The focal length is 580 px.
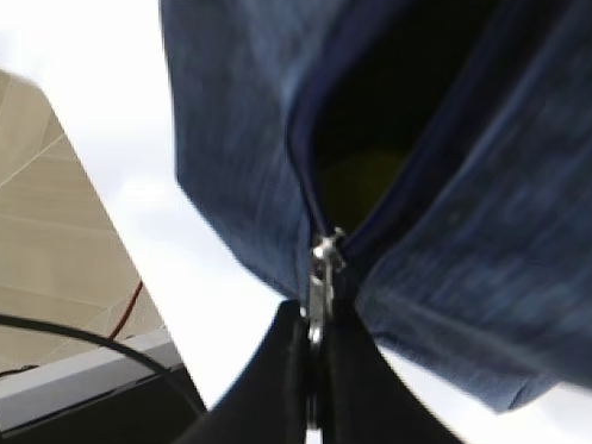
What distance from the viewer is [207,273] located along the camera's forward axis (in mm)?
293

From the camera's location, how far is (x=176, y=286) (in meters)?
0.297

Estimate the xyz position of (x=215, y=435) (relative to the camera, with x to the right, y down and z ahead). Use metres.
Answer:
(-0.010, 0.026, 0.074)

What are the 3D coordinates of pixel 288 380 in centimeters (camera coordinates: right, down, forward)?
(-0.1, 2.3, 8.7)

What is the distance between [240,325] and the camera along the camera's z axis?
0.281m

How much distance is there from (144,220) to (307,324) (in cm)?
22.5

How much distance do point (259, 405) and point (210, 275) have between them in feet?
0.706

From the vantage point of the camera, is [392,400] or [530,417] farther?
[530,417]

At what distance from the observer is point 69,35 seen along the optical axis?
0.363 meters

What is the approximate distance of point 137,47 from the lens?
34.3cm

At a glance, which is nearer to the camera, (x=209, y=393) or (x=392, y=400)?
(x=392, y=400)

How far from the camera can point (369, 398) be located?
81 millimetres

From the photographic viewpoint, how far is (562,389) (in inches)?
8.82

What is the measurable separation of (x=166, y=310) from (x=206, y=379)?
0.041 m

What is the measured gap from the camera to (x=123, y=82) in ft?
1.118

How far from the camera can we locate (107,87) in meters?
0.344

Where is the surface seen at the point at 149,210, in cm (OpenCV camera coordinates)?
(-7.8, -0.6, 31.4)

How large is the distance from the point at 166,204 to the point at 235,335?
0.265 ft

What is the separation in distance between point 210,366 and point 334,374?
20.4 centimetres

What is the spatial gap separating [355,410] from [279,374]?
0.047 ft
